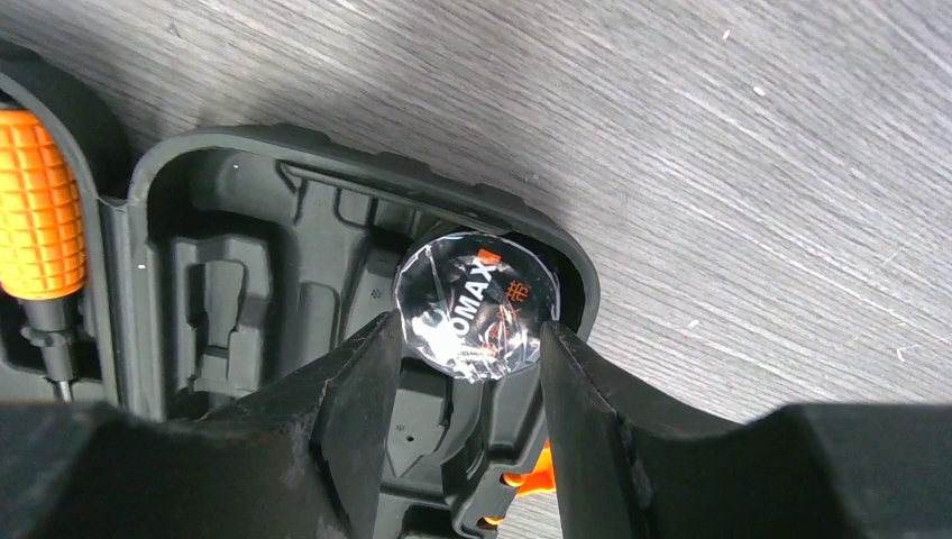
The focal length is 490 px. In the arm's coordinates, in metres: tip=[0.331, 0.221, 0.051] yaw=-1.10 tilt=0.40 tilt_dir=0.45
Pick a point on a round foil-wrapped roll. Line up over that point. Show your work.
Round foil-wrapped roll: at (474, 286)
Where the gripper would land: (468, 320)
Gap right in the image ≈ 0.001 m
Gap up in the image ≈ 0.012 m
Image right, in the arm's axes = (cos(yaw), sin(yaw)) = (cos(-1.10), sin(-1.10)) = (0.454, -0.891)
Image up, in the arm's axes = (-sin(yaw), cos(yaw)) = (0.891, 0.454)
Move = gap right × image right + gap up × image up = 0.001 × (0.454, -0.891) + 0.012 × (0.891, 0.454) = (0.011, 0.005) m
Target = tip + move = (0.331, 0.221) + (0.011, 0.005) = (0.342, 0.226) m
Distance to move = √(0.011² + 0.005²) = 0.012 m
Lined up before moving (within 0.02 m)? 0.012 < 0.02, so yes
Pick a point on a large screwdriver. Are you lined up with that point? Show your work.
Large screwdriver: at (40, 219)
Where the gripper would land: (468, 320)
Gap right in the image ≈ -0.123 m
Gap up in the image ≈ 0.032 m
Image right, in the arm's axes = (cos(yaw), sin(yaw)) = (cos(-1.10), sin(-1.10)) = (0.454, -0.891)
Image up, in the arm's axes = (-sin(yaw), cos(yaw)) = (0.891, 0.454)
Move = gap right × image right + gap up × image up = -0.123 × (0.454, -0.891) + 0.032 × (0.891, 0.454) = (-0.027, 0.124) m
Target = tip + move = (0.331, 0.221) + (-0.027, 0.124) = (0.304, 0.345) m
Distance to move = √((-0.027)² + 0.124²) = 0.127 m
Lined up (within 0.02 m)? 0.127 ≥ 0.02, so no
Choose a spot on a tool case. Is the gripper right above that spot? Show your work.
Tool case: at (256, 229)
Where the gripper would land: (468, 320)
Gap right in the image ≈ -0.071 m
Gap up in the image ≈ 0.022 m
Image right, in the arm's axes = (cos(yaw), sin(yaw)) = (cos(-1.10), sin(-1.10)) = (0.454, -0.891)
Image up, in the arm's axes = (-sin(yaw), cos(yaw)) = (0.891, 0.454)
Move = gap right × image right + gap up × image up = -0.071 × (0.454, -0.891) + 0.022 × (0.891, 0.454) = (-0.013, 0.073) m
Target = tip + move = (0.331, 0.221) + (-0.013, 0.073) = (0.318, 0.294) m
Distance to move = √((-0.013)² + 0.073²) = 0.074 m
Lined up (within 0.02 m)? 0.074 ≥ 0.02, so no
